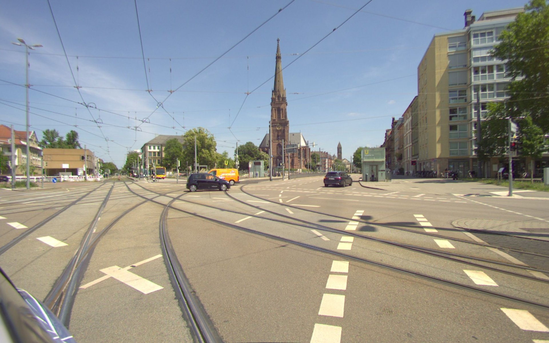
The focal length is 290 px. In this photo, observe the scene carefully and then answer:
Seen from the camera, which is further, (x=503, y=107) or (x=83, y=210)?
(x=503, y=107)

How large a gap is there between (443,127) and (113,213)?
49.1 m

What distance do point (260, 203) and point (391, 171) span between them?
28.6 m

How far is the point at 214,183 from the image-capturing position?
2299 centimetres

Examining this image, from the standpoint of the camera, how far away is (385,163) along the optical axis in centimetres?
3639

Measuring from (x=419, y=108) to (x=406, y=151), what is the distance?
19941 millimetres

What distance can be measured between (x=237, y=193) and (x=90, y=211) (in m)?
9.61

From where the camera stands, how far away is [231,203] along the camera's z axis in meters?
13.2

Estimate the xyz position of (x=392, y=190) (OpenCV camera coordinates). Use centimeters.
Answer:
(870, 141, 2030)

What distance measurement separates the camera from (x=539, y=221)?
22.6ft

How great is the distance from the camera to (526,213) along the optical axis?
8.72 metres

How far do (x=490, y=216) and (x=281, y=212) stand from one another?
6.15 meters

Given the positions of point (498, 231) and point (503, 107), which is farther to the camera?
point (503, 107)

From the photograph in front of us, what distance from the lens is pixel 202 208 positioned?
11.5 meters

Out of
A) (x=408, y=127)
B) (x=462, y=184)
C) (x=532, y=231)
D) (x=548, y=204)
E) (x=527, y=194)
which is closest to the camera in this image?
(x=532, y=231)

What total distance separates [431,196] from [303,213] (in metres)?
9.99

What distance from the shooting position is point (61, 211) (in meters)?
11.6

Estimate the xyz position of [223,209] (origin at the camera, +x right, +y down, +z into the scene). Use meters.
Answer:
(-1.86, 1.49, 11.30)

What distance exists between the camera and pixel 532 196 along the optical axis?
15.6 meters

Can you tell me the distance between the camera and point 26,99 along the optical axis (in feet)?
93.4

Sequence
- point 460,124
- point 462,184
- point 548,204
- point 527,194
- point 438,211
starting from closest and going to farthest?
1. point 438,211
2. point 548,204
3. point 527,194
4. point 462,184
5. point 460,124

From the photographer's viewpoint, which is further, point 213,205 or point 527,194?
point 527,194

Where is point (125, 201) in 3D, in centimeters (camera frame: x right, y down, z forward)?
(-769, 157, 1517)
